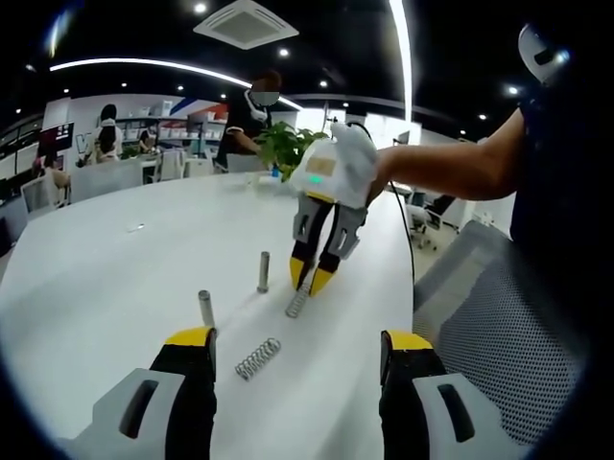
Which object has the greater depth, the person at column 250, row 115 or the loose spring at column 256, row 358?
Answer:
The person
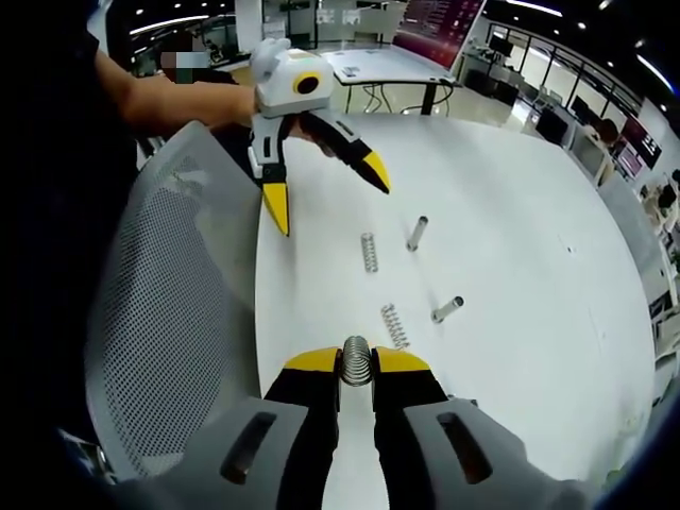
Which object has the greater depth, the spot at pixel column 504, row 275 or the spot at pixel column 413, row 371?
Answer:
The spot at pixel column 504, row 275
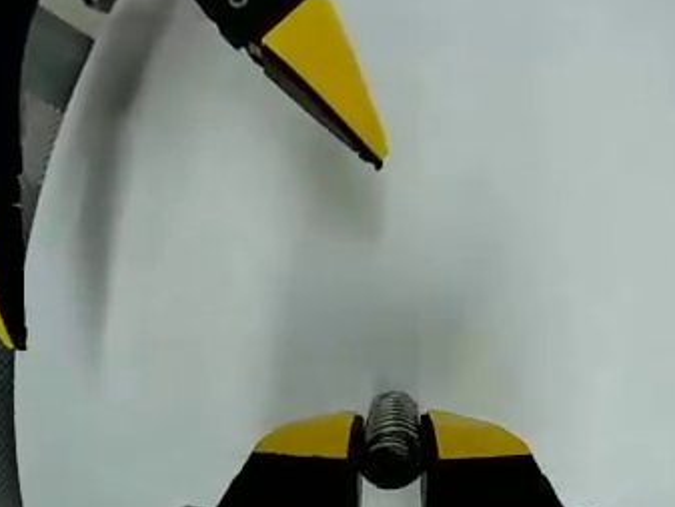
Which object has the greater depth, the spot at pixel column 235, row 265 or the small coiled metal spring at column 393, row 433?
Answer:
The spot at pixel column 235, row 265
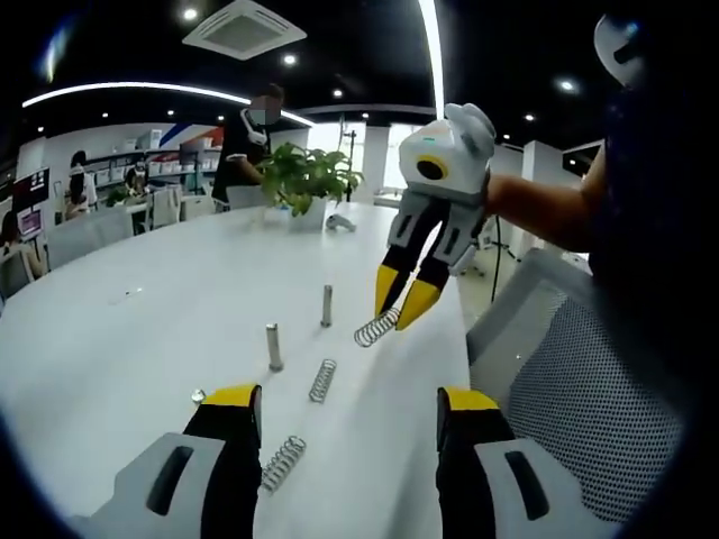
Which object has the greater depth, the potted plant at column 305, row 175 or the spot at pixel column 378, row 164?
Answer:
The spot at pixel column 378, row 164
